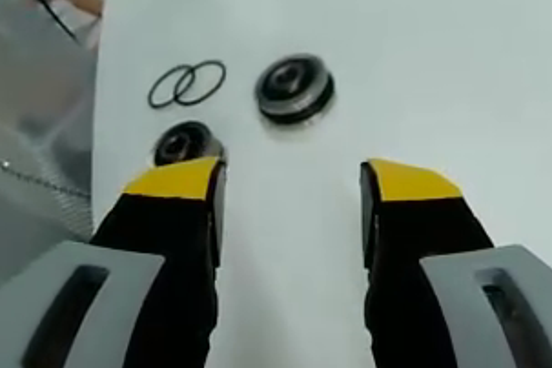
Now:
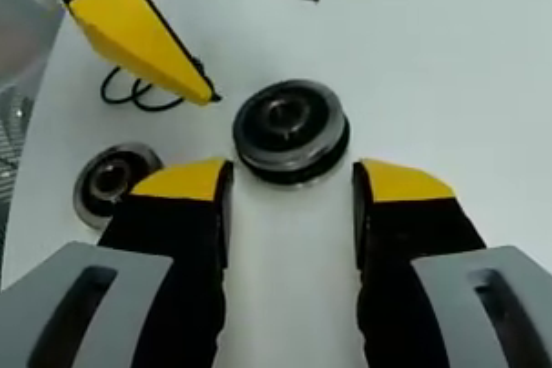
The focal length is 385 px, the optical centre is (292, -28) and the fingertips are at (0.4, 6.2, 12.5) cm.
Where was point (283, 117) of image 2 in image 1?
[287, 76]
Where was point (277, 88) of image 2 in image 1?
[281, 60]
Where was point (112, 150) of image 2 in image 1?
[170, 129]
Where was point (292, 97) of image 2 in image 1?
[291, 63]
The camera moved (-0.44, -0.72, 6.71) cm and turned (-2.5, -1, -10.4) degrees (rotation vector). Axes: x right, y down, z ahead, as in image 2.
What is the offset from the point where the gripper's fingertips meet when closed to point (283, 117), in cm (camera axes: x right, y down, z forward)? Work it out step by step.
Match in image 1: (287, 76)
Lens distortion: small
With the camera's turn undone = (287, 76) rotated by (2.5, 1, 10.4) degrees = (277, 56)
Parallax in y = 56 - 117 = -61 px
Pixels from centre = 56 - (-28) = 84 px
Depth = (focal length · move down - pixels from centre · move ahead) / parallax = (385 · (-0.72) - 84 · 6.71) / (-61) = (-277.2 - 563.64) / (-61) = -840.84 / (-61) = 13.8 cm
Right of the camera ≈ -0.3 cm
Down from the camera ≈ 5.5 cm
Offset = (right, down, depth) - fingertips = (-0.3, 5.5, 13.8) - (0.4, 6.2, 12.5) = (-0.7, -0.7, 1.3) cm
Would the fingertips close on that exact spot? maybe
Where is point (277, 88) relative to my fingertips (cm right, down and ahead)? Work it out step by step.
Match in image 1: (281, 60)
Lens distortion: small
With the camera's turn undone = (281, 60) rotated by (2.5, 1, 10.4) degrees = (274, 40)
Parallax in y = 40 - 88 = -48 px
Pixels from centre = 40 - (-28) = 68 px
Depth = (focal length · move down - pixels from centre · move ahead) / parallax = (385 · (-0.72) - 68 · 6.71) / (-48) = (-277.2 - 456.28) / (-48) = -733.48 / (-48) = 15.3 cm
Right of the camera = (x - centre x) · depth / focal length = (277 - 292) · 15.3 / 385 = -0.6 cm
Down from the camera = (y - centre y) · depth / focal length = (88 - (-28)) · 15.3 / 385 = 4.6 cm
Offset = (right, down, depth) - fingertips = (-0.6, 4.6, 15.3) - (0.4, 6.2, 12.5) = (-1.0, -1.6, 2.8) cm
Would the fingertips close on that exact spot? no
